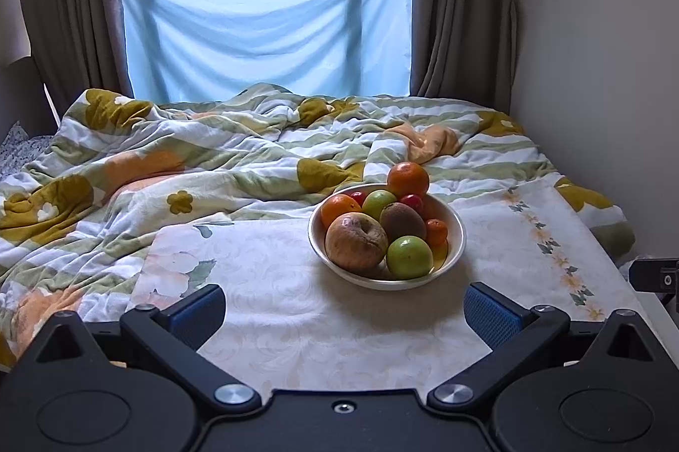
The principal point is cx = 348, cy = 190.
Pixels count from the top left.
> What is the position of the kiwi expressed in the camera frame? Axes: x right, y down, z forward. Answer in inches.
2.7, 0.8, 17.2
